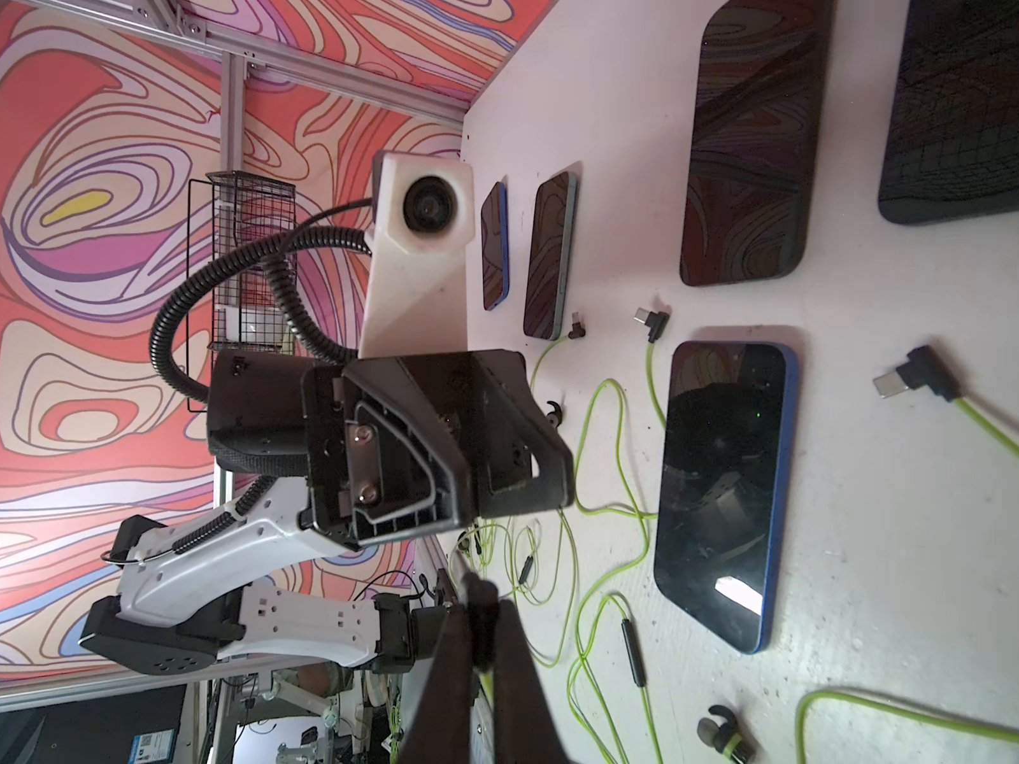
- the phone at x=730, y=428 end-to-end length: 6 inches.
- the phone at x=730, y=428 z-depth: 9 inches.
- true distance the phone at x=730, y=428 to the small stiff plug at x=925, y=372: 3 inches.
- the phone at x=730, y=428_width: 3 inches.
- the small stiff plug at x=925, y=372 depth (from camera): 6 inches.
